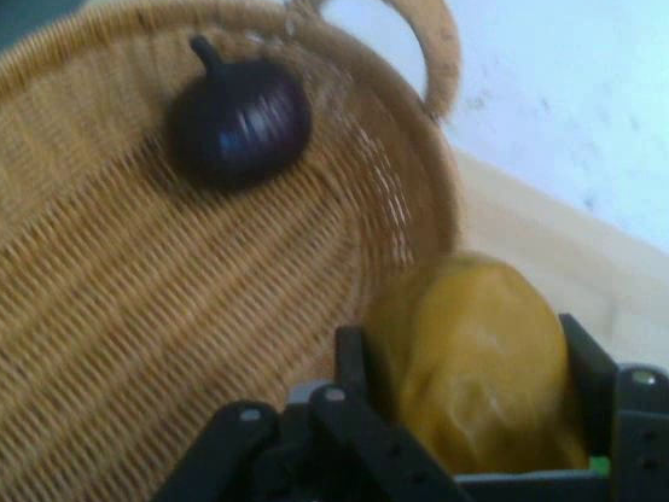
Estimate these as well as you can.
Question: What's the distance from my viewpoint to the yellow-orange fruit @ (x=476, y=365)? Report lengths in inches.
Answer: 6.0 in

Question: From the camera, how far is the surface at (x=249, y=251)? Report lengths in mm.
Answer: 413 mm

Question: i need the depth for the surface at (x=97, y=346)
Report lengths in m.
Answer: 0.387 m

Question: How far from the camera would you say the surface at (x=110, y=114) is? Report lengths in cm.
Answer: 42.2 cm

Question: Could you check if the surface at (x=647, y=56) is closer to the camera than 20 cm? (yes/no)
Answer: No

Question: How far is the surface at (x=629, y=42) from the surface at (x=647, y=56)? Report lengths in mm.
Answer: 15 mm

